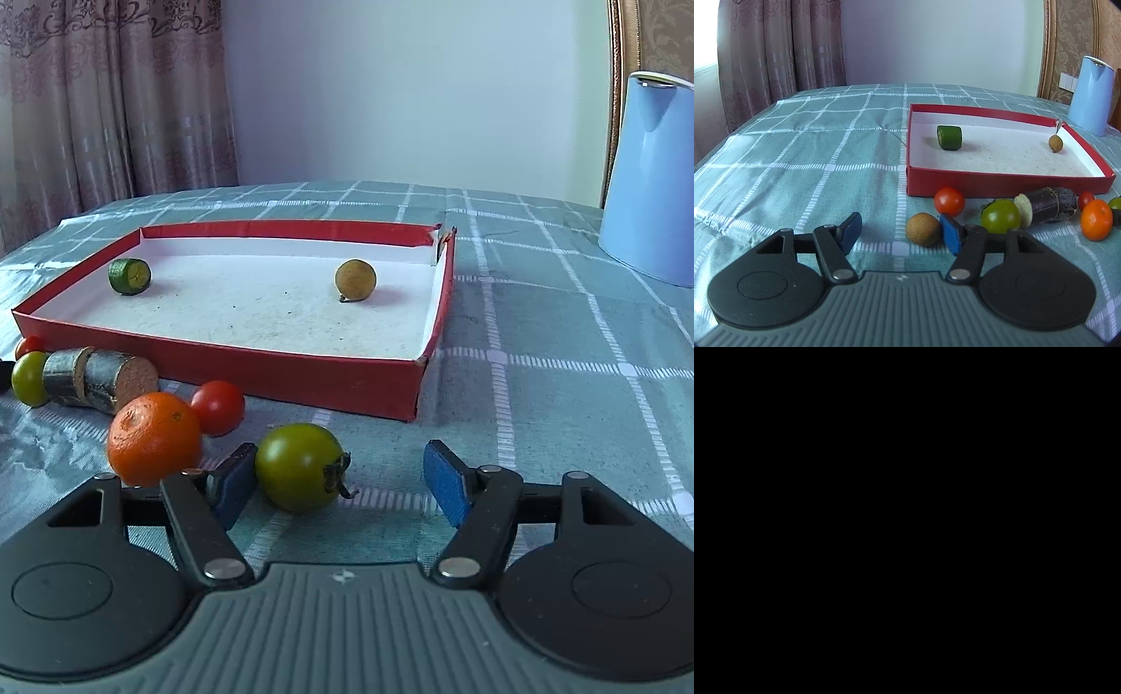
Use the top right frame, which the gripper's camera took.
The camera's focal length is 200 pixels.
Prompt: How far off is the surface at (881, 275) from whoever took this picture in centimetres? Digits only.
Response: 6.1

Prompt: Checking: how far is the brown fruit seen at (923, 232) from my camera right now in centimetres? Digits only.
Response: 14.0

Prompt: Would you say the surface at (924, 61) or the surface at (927, 248) is farther from the camera?
Response: surface at (924, 61)

Prompt: As seen in the photo, which lies farther from the camera: the surface at (1036, 37) or the surface at (778, 58)?
Response: surface at (1036, 37)

Prompt: Find the difference in distance from the camera, the surface at (798, 61) versus the surface at (753, 147). Use centimetres. Digits only.
Response: 52.0

Prompt: From the brown fruit seen at (923, 232), how far is the surface at (881, 275) in centimetres? Digits only.
Response: 8.2

